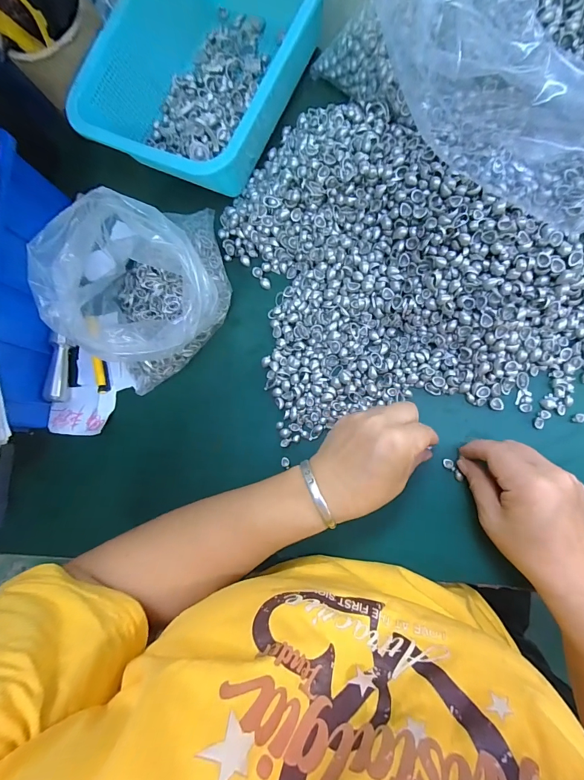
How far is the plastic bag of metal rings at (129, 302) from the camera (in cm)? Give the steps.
Edge pixels: (62, 212), (207, 340)
Actual size ~ 18.3 cm
Size in pixels = sqrt((207 - 62)**2 + (340 - 212)**2) = 193 px
Focal length ~ 340 px
Depth = focal length * actual size / size in pixels = 340 * 18.3 / 193 = 32.2 cm
